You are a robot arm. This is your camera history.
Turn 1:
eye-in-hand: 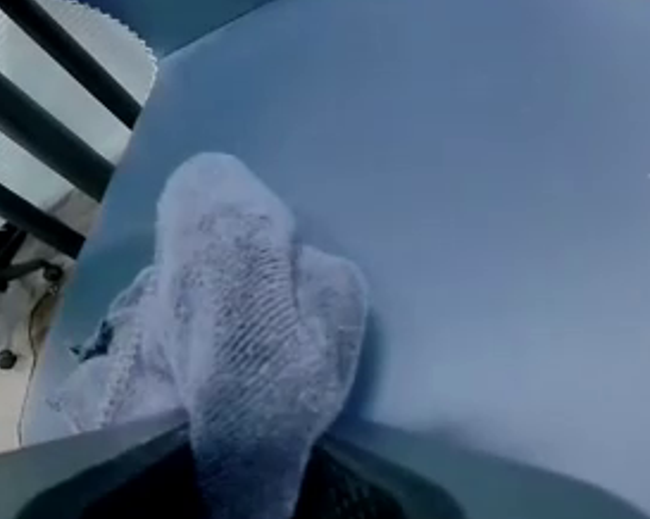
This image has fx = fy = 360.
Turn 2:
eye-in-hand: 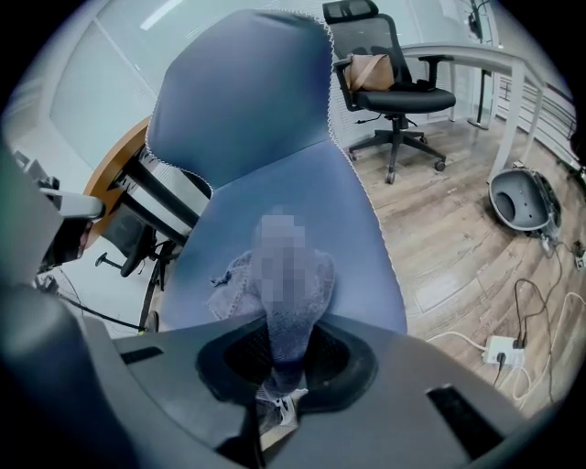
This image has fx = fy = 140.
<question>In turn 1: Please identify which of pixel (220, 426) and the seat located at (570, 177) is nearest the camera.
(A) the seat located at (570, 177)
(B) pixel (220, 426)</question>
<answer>B</answer>
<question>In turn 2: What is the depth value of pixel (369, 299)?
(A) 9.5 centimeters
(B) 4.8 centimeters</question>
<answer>A</answer>
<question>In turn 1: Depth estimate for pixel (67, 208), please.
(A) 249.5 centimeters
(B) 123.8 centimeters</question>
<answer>B</answer>
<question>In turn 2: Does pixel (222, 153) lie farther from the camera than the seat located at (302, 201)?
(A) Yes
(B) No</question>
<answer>A</answer>
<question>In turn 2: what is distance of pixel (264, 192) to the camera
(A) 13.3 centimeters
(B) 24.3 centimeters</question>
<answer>B</answer>
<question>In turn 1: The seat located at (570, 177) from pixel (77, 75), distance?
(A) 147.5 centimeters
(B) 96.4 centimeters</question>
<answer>B</answer>
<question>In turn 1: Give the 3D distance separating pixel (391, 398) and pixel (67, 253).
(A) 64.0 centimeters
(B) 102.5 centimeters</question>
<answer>B</answer>
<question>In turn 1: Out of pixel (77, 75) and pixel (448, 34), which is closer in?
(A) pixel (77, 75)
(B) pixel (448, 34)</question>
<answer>B</answer>
